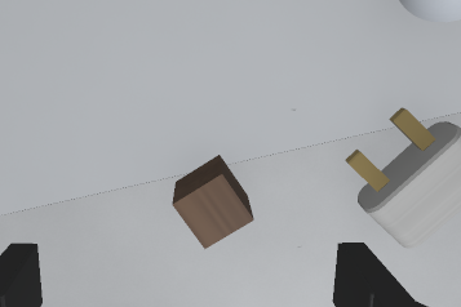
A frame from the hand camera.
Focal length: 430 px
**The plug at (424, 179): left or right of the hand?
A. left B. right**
B. right

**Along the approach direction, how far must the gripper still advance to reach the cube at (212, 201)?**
0.5 inches

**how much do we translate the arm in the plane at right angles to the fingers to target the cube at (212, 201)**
Right: 0.3 inches, then up: 0.8 inches

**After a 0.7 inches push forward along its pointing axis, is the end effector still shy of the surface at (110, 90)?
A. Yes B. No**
A. Yes

